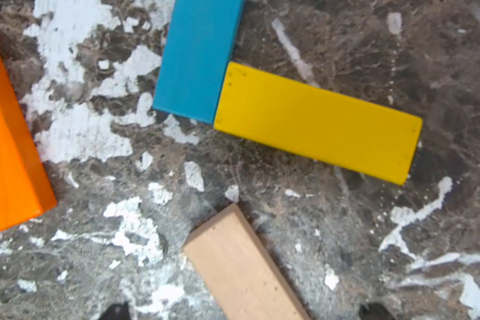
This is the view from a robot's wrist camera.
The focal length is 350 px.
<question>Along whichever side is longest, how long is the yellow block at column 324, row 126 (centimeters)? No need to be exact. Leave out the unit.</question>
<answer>9</answer>
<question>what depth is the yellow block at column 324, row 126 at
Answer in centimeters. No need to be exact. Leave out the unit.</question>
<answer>16</answer>
